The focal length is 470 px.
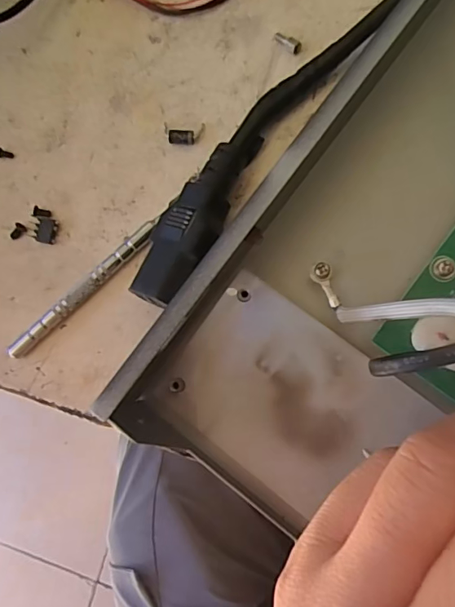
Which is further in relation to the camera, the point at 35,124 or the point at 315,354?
the point at 35,124

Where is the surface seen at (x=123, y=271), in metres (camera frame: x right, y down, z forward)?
(-0.039, -0.012, 0.176)

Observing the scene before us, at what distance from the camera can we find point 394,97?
0.573ft

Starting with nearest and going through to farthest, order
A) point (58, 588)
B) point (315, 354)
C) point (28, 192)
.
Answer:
point (315, 354), point (28, 192), point (58, 588)

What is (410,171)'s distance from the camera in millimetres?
171

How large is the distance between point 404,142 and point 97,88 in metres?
0.119

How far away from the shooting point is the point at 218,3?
7.31 inches

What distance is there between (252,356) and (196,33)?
0.420 ft

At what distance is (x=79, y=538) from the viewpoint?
0.920 meters

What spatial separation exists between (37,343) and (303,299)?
98mm

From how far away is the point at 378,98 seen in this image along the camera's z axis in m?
0.175

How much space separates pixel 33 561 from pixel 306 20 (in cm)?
102.0

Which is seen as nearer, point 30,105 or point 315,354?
point 315,354

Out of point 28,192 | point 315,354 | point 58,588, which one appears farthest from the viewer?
point 58,588

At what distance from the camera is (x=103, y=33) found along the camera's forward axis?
0.189m

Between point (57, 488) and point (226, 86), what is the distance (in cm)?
94.1

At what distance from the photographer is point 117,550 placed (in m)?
0.428

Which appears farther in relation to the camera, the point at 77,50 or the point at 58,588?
the point at 58,588

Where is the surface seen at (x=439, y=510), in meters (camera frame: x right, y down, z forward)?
(0.037, 0.036, 0.083)

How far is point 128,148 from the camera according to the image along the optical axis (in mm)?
181

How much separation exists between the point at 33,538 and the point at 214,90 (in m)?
0.974

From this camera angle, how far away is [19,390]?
17.2 centimetres

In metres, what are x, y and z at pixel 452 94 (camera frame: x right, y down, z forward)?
(0.083, -0.077, 0.173)
